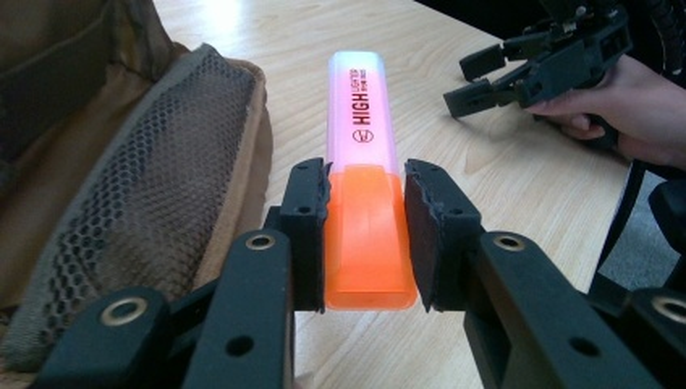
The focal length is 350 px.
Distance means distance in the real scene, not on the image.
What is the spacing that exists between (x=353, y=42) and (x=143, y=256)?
1.099ft

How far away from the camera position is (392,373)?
0.161m

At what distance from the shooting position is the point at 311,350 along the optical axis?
0.162 meters

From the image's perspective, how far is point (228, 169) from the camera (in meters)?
0.177

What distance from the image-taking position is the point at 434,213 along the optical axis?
83mm

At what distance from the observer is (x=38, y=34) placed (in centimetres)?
15.2

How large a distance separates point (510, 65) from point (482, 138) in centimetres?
16.0

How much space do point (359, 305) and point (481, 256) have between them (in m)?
0.033

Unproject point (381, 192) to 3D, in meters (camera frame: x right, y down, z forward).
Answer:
(0.011, -0.001, 0.104)

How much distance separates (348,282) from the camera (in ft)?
0.289

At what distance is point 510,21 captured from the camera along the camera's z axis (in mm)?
571

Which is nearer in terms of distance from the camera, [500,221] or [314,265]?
[314,265]

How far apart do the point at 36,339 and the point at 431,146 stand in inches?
10.05

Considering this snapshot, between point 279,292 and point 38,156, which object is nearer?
point 279,292

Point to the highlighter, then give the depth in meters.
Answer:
(368, 182), 0.106 meters

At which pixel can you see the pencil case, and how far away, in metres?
(138,185), 0.143 metres

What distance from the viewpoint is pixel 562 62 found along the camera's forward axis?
25.0cm

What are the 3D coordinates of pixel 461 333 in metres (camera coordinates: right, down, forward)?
(0.061, 0.071, 0.179)

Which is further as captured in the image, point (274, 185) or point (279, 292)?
point (274, 185)
